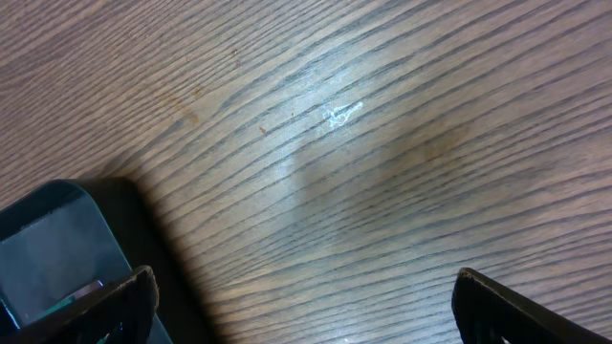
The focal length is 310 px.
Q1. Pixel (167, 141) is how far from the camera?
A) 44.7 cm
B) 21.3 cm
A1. B

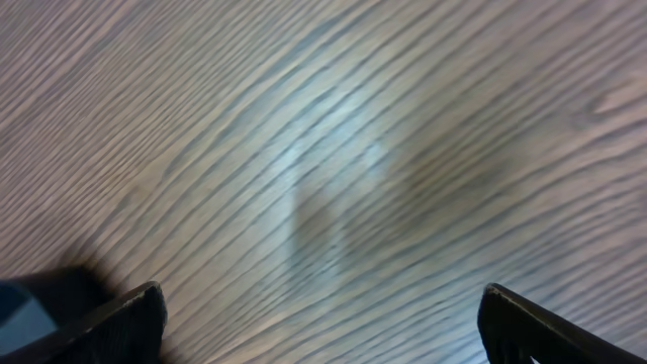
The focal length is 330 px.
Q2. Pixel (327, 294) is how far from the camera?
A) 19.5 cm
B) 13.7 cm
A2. A

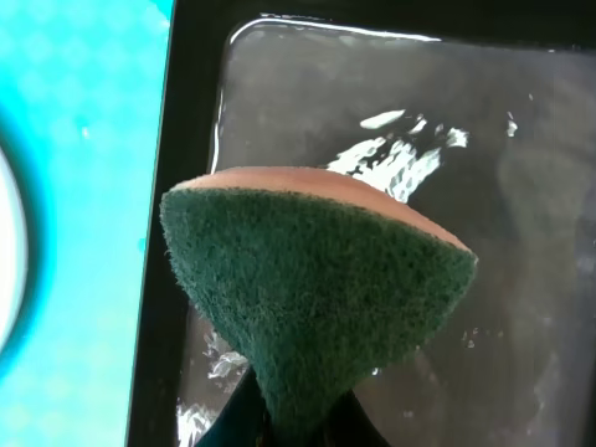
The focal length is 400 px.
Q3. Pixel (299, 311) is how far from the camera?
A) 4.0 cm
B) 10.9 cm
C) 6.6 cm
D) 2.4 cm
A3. C

